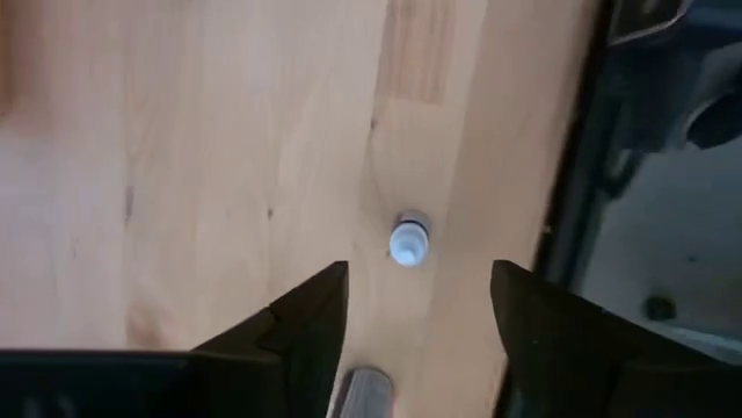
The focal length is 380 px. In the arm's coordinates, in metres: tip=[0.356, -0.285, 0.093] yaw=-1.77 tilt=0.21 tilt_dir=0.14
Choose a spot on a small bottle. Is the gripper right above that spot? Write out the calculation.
Small bottle: pixel (408, 242)
Where the gripper would land: (406, 233)
Offset right in the image ≈ 0.001 m
Offset up in the image ≈ -0.003 m
Image right, in the arm's axes = (cos(yaw), sin(yaw)) = (cos(-1.77), sin(-1.77)) = (-0.198, -0.980)
Image up, in the arm's axes = (-sin(yaw), cos(yaw)) = (0.980, -0.198)
Move = offset right * image right + offset up * image up = 0.001 * (-0.198, -0.980) + (-0.003) * (0.980, -0.198) = (-0.003, 0.000) m
New position = tip + move = (0.356, -0.285) + (-0.003, 0.000) = (0.353, -0.285) m
Distance to move = sqrt((-0.003)^2 + 0.000^2) = 0.003 m
Lined up (within 0.02 m)? 0.003 < 0.02, so yes
